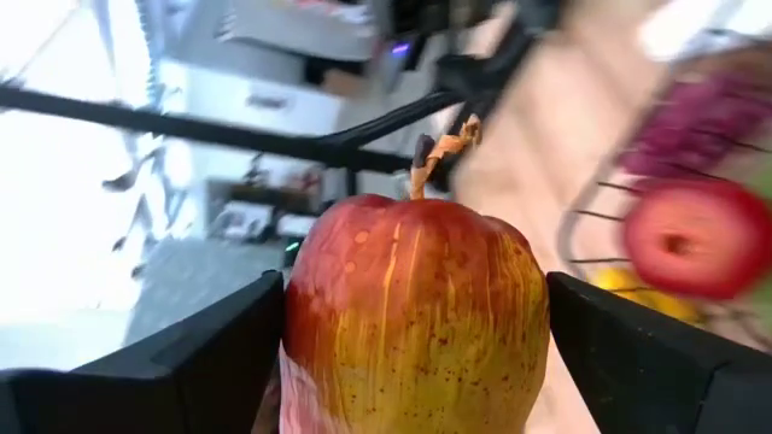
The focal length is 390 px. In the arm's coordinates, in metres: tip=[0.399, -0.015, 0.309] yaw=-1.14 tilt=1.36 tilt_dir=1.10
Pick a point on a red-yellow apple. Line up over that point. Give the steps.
Red-yellow apple: at (410, 315)
Going straight down, the gripper lands at: (421, 285)
Offset right in the picture ≈ 0.021 m (measured in the arm's xy plane; from this camera angle, the point appears left of the landing spot)
Offset up in the picture ≈ -0.015 m
Picture right, in the arm's axes = (cos(yaw), sin(yaw)) = (cos(-1.14), sin(-1.14)) = (0.418, -0.909)
Picture up, in the arm's axes = (-sin(yaw), cos(yaw)) = (0.909, 0.418)
Move = offset right × picture right + offset up × picture up = 0.021 × (0.418, -0.909) + (-0.015) × (0.909, 0.418) = (-0.005, -0.025) m
Goal = tip + move = (0.399, -0.015) + (-0.005, -0.025) = (0.394, -0.040) m
Length of the move = √((-0.005)² + (-0.025)²) = 0.025 m
Lined up before moving (within 0.02 m)? 0.025 ≥ 0.02, so no
